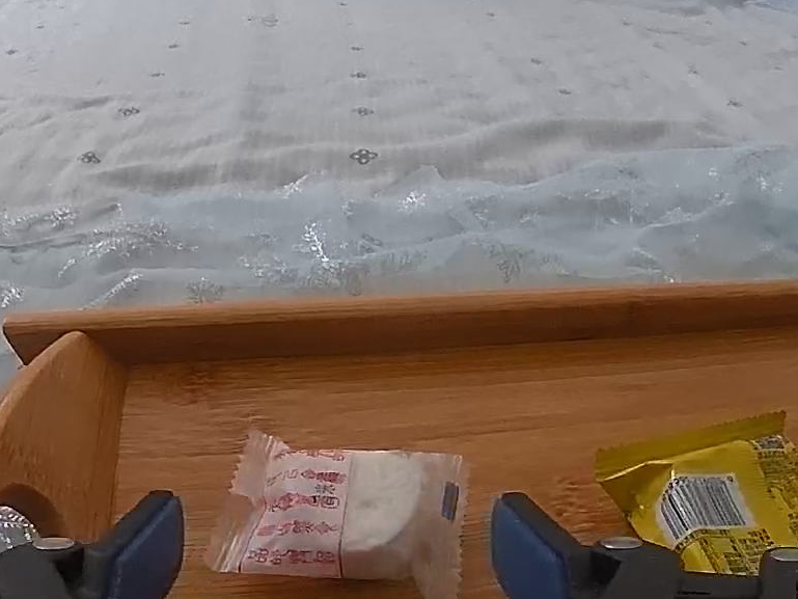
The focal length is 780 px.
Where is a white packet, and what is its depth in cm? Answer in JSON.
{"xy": [315, 515], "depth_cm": 18.8}
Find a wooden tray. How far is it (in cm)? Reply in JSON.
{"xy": [119, 407], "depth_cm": 24.2}
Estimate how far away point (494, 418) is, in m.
0.244
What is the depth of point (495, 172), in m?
0.404
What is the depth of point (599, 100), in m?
0.544
